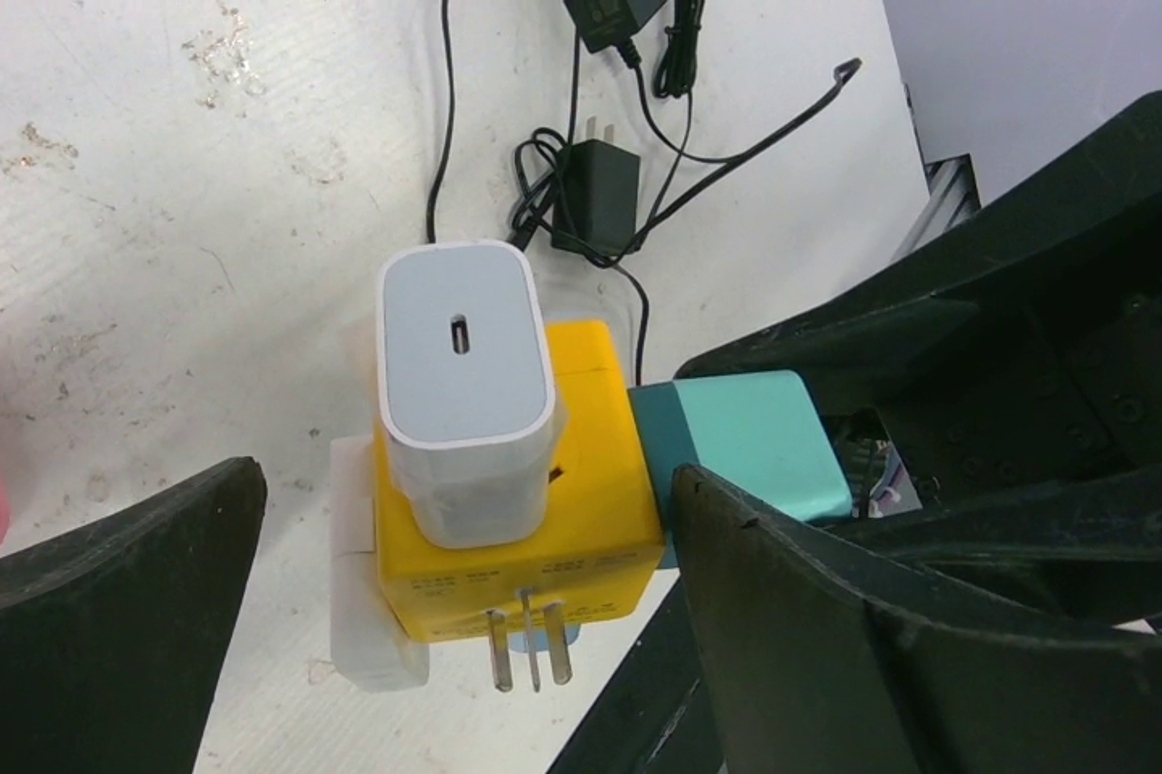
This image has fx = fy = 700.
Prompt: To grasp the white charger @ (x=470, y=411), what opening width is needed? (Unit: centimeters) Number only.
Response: 2.7

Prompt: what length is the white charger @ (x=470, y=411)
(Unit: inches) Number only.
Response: 2.2

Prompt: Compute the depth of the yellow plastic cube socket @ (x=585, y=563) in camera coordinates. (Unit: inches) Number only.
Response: 5.6

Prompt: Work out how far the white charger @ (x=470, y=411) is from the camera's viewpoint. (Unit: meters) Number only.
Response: 0.106

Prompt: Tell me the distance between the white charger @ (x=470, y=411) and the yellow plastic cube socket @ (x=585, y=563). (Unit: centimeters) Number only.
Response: 5.3

